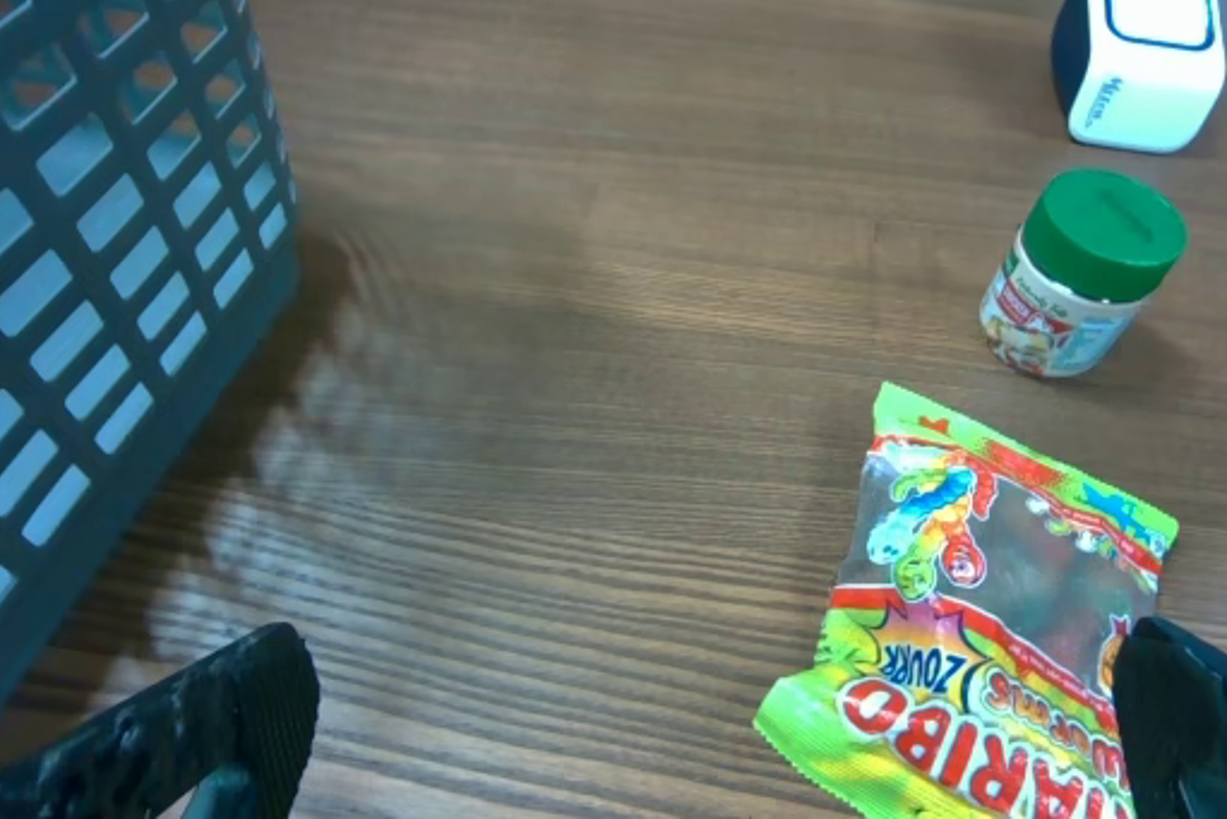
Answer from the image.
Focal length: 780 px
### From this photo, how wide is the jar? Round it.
6 centimeters

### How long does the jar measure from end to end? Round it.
10 centimeters

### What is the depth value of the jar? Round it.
34 centimeters

